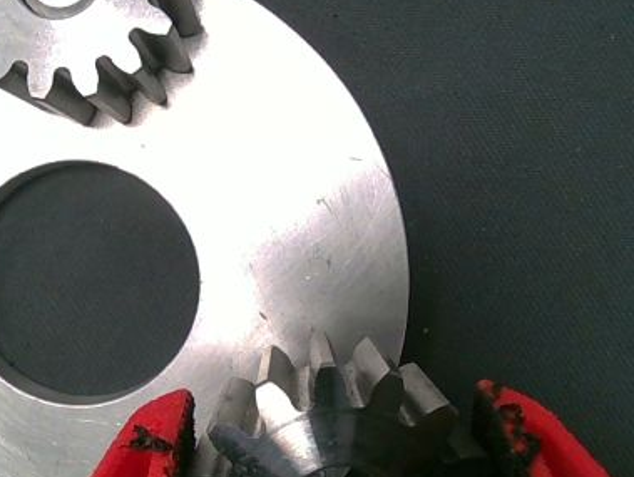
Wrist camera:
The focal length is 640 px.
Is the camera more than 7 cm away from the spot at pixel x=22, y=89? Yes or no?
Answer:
yes
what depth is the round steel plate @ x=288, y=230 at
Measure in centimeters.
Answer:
Looks like 13.4 cm.
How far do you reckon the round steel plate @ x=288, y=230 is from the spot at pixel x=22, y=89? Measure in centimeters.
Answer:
Approximately 5.7 cm.
